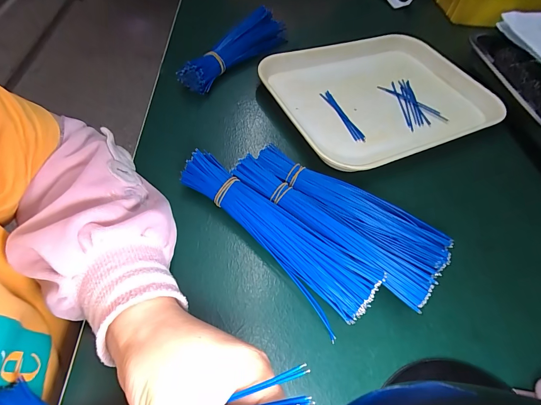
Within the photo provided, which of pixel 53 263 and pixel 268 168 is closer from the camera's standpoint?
pixel 53 263

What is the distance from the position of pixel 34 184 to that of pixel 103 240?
7.8 cm

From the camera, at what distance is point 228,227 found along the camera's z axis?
29.0cm

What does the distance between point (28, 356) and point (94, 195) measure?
13.0 centimetres

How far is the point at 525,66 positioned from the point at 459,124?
0.117 meters

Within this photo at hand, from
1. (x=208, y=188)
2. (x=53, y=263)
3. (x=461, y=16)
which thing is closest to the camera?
(x=53, y=263)

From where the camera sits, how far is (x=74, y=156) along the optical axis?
8.95 inches

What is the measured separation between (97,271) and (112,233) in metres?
0.025

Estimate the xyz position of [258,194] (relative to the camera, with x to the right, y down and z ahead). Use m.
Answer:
(-0.011, -0.007, 0.284)

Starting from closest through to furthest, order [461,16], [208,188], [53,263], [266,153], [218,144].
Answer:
1. [53,263]
2. [208,188]
3. [266,153]
4. [218,144]
5. [461,16]

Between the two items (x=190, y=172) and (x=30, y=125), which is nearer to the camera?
(x=30, y=125)

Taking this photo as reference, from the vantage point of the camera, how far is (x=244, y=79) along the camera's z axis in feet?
1.357

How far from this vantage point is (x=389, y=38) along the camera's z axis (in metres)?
0.457

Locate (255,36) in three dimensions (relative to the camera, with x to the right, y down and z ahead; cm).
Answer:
(-2.2, -24.4, 44.2)

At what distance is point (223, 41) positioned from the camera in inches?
15.35

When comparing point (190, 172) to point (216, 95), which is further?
point (216, 95)

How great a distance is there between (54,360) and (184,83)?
1.095ft

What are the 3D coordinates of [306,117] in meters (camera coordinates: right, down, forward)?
(0.046, -0.110, 0.391)

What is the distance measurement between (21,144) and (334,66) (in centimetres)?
40.3

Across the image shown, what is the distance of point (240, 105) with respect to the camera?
377mm

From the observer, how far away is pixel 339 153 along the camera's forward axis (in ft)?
1.198

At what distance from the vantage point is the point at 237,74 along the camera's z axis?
1.368 feet

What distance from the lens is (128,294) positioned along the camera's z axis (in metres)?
0.170
